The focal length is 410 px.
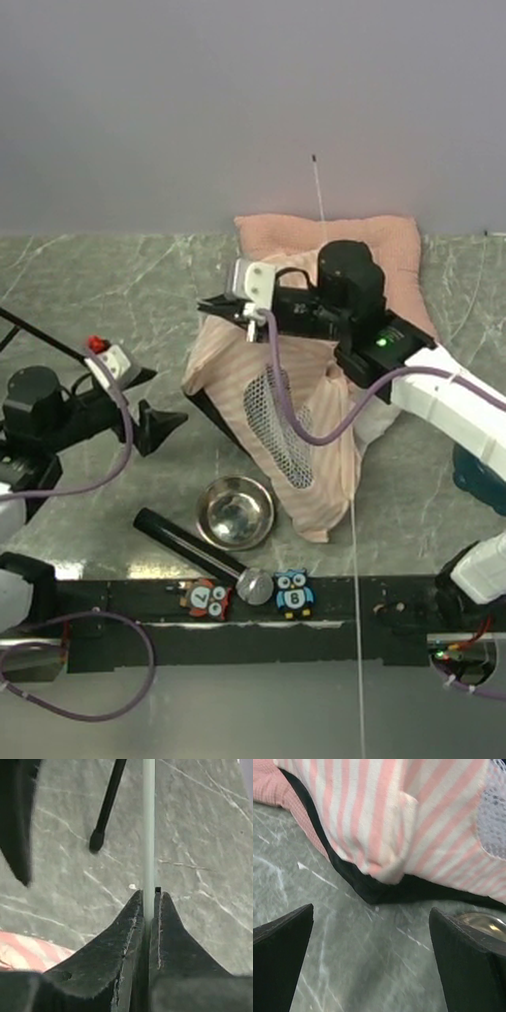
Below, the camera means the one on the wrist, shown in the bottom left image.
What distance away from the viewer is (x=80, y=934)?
1.596 feet

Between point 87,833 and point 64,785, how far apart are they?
0.080 m

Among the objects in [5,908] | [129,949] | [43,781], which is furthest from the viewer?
[43,781]

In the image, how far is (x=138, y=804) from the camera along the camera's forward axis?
617 millimetres

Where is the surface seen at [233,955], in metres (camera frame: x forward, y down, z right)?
(0.574, 0.099, 0.153)

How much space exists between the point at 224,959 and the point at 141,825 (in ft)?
0.744

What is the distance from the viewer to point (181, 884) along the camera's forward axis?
1.927 ft

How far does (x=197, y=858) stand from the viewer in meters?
0.625

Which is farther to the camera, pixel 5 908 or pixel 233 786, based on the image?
pixel 233 786

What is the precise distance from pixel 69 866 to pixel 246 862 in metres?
0.312

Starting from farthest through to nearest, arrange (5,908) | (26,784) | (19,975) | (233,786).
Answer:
1. (233,786)
2. (5,908)
3. (26,784)
4. (19,975)

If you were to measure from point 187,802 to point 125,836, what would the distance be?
0.503 ft

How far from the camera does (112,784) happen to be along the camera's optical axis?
0.496 m

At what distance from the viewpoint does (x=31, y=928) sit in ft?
1.526

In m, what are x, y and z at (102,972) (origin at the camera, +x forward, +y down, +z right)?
(0.081, 0.017, -0.004)

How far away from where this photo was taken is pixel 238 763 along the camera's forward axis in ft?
2.582

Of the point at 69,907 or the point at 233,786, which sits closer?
the point at 69,907

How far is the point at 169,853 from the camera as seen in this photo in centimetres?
60.3

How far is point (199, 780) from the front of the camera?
709 mm

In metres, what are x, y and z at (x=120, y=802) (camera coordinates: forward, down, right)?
(0.602, -0.125, -0.009)

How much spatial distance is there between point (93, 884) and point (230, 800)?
0.344m

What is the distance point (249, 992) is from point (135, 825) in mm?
572

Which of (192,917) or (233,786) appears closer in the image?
(192,917)
